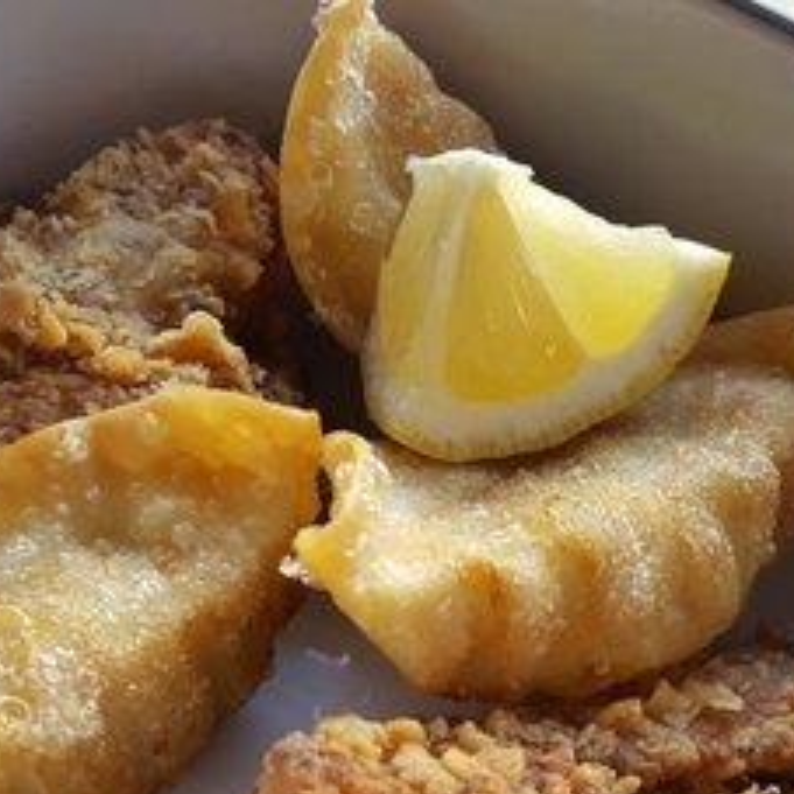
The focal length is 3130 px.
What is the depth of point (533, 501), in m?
0.39
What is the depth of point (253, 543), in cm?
38.1
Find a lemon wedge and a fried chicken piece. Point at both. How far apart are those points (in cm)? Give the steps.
Lemon wedge: at (522, 313), depth ≈ 39.3 cm
Fried chicken piece: at (36, 323), depth ≈ 39.8 cm
Difference across the image ≈ 6.2 cm
Depth difference = 39.8 − 39.3 = 0.5 cm
Straight-line distance = √(difference across the image² + depth difference²) = √(6.2² + 0.5²) = 6.2 cm
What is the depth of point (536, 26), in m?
0.43
